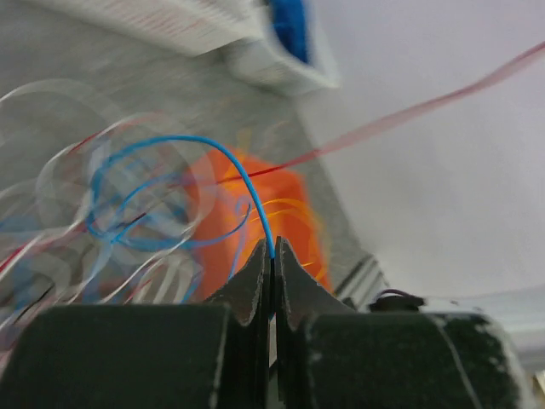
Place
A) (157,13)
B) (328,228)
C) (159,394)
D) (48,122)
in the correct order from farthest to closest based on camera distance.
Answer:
(328,228) > (157,13) > (48,122) > (159,394)

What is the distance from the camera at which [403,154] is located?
0.708 meters

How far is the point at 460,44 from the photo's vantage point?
2.043ft

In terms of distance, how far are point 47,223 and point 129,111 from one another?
17.1cm

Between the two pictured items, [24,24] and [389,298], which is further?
[389,298]

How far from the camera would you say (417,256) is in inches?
28.97

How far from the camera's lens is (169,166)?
0.402m

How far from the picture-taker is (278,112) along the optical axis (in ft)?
2.274

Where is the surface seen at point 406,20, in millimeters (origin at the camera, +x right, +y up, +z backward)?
(259, 371, -661)

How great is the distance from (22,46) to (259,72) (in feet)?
1.143

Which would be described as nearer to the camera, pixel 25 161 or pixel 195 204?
pixel 25 161

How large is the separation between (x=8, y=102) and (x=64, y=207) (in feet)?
0.337

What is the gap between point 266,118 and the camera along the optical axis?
642 mm

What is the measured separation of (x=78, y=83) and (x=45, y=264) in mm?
198

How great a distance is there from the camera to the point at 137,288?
311 mm

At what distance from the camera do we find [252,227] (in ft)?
1.569

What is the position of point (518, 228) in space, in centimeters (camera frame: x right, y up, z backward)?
(46.1, -4.4, -63.2)

